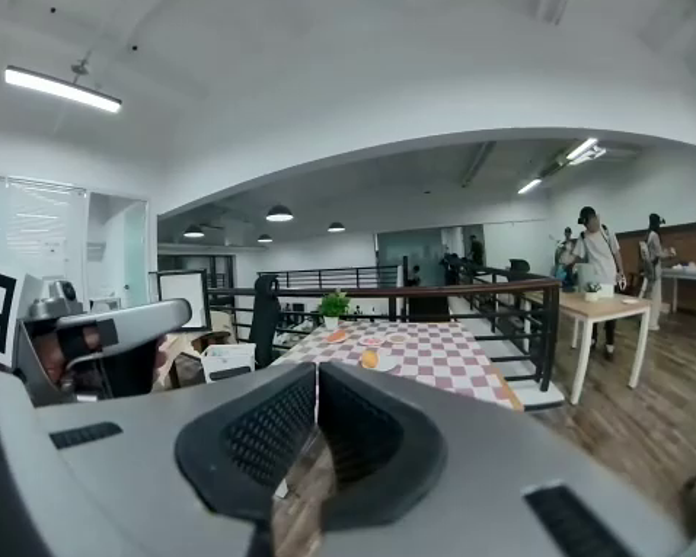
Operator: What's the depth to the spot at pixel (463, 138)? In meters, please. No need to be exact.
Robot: Approximately 1.5 metres.
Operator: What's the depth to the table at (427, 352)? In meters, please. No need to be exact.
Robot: Approximately 1.1 metres.
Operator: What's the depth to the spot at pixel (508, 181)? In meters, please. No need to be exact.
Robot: Approximately 5.6 metres.
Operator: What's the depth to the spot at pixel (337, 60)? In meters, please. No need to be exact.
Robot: Approximately 1.6 metres.
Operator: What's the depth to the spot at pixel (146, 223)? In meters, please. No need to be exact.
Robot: Approximately 2.5 metres.
